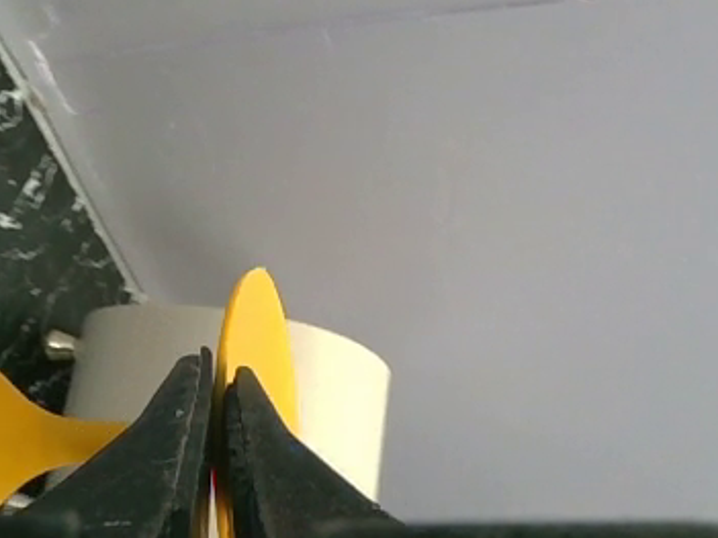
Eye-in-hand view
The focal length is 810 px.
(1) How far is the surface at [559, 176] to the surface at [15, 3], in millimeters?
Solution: Approximately 401 mm.
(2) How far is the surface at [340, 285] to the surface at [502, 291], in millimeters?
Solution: Approximately 132 mm.
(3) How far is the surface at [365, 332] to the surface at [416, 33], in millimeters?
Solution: Approximately 296 mm.
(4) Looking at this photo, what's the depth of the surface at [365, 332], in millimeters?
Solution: Roughly 727 mm.
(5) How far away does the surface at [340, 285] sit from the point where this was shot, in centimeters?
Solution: It's about 69.0 cm away.
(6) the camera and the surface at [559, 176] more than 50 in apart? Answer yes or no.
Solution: no
